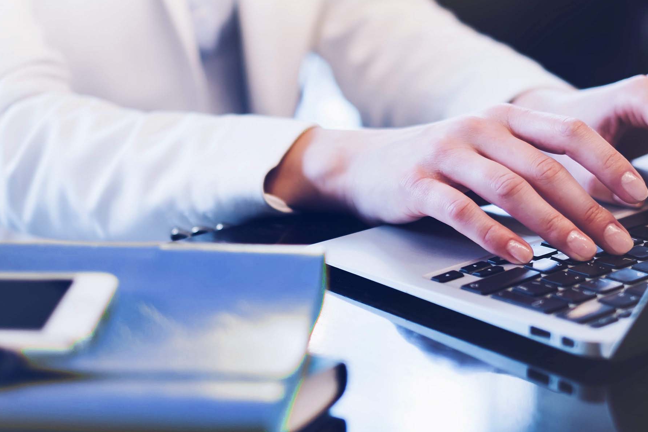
How far away does the spacebar key @ (500, 281) sit from the point where this was shot in cm?
52.7
